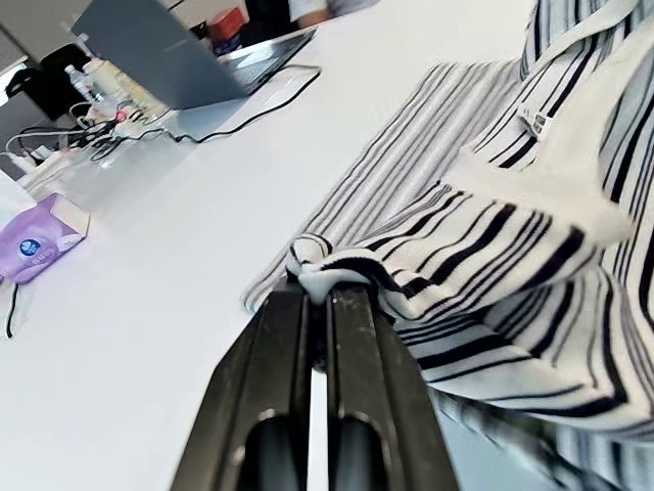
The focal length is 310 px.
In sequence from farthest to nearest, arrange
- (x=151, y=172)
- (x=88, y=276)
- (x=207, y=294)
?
(x=151, y=172) → (x=88, y=276) → (x=207, y=294)

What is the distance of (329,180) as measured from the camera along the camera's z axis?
319mm

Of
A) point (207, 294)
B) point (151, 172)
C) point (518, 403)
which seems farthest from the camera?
point (151, 172)

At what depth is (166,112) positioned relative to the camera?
80.2 centimetres

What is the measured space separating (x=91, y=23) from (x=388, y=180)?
0.646m

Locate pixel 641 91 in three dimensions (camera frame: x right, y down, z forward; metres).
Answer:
(0.140, -0.077, 0.135)

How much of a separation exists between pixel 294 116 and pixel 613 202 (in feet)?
1.364

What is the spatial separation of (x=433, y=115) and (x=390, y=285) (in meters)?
0.289

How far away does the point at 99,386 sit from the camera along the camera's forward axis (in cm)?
26.5

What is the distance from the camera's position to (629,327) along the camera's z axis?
4.43 inches

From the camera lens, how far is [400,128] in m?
0.320

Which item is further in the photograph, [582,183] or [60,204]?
[60,204]

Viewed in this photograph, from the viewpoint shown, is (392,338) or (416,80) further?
(416,80)

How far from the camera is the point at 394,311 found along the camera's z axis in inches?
3.19

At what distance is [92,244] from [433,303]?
551mm

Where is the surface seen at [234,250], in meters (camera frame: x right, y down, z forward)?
(-0.096, -0.014, 0.311)

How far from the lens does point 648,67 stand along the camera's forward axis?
5.03 inches

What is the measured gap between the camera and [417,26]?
0.492 metres

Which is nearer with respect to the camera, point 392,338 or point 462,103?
point 392,338

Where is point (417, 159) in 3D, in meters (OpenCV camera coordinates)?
(0.077, -0.093, 0.272)

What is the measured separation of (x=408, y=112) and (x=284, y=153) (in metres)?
0.161

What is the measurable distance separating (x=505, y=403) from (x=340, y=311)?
7.8cm

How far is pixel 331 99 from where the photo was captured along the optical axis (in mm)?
454
